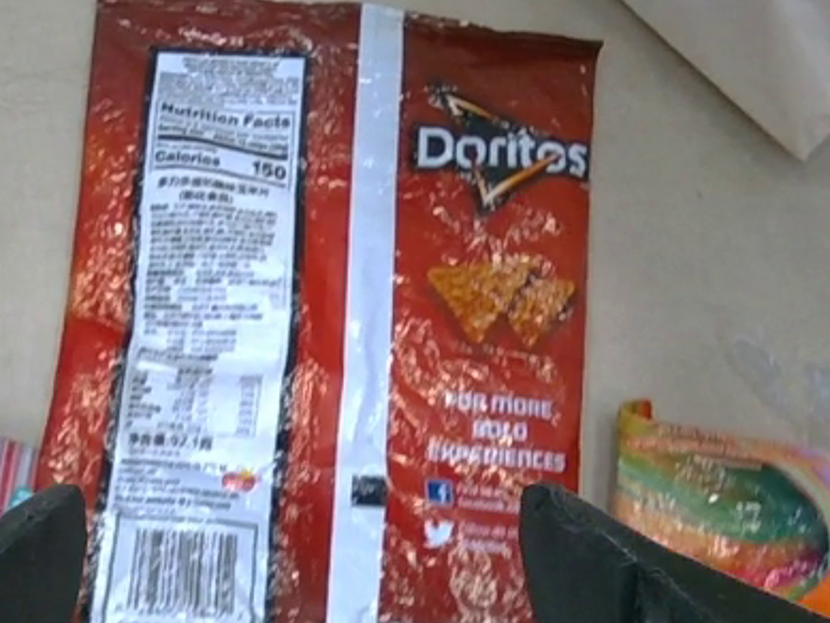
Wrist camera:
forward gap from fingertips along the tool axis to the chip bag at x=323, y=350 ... 100 millimetres
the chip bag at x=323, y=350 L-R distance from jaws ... 6 millimetres to the right
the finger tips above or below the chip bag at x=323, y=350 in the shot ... below
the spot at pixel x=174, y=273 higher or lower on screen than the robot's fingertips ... higher
